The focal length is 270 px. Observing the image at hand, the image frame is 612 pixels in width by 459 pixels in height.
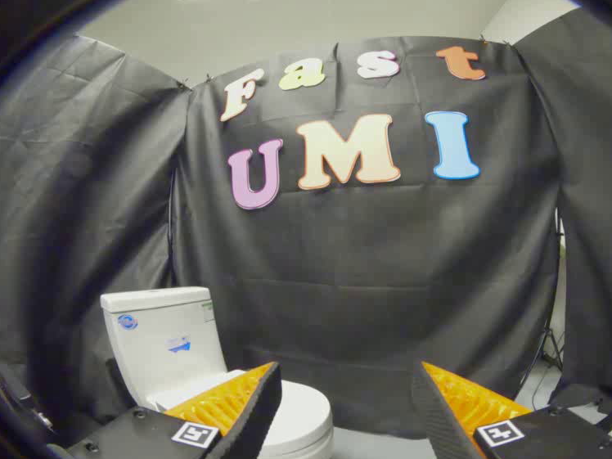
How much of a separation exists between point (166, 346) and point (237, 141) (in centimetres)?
99.6

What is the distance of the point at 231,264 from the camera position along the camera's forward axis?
3.771 feet

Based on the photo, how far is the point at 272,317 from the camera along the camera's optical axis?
3.394 feet

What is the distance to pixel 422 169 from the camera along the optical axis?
0.795m

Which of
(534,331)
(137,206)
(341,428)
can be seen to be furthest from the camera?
(137,206)

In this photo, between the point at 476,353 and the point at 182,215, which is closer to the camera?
the point at 476,353

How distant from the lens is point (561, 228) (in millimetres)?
616

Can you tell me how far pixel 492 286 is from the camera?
68.1cm

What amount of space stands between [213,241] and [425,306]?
0.940 metres

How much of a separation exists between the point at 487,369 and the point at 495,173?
777mm

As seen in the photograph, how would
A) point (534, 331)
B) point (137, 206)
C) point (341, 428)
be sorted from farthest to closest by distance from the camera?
1. point (137, 206)
2. point (341, 428)
3. point (534, 331)

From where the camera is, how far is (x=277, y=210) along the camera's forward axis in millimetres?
1044

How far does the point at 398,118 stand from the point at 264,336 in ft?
3.666

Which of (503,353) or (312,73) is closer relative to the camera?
(503,353)

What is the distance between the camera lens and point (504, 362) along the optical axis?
62.2 centimetres

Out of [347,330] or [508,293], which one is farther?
[347,330]

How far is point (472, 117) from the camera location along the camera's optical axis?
2.372 feet

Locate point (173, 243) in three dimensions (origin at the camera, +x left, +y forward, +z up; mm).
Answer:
(626, 1148, -53)

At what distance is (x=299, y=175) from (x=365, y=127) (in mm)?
317

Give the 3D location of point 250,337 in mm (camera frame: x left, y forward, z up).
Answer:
(263, 1085, -535)

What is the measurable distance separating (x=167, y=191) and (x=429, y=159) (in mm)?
1160

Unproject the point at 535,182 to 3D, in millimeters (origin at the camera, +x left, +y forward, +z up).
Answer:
(-726, 626, 212)

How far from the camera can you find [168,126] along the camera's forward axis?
124.0cm
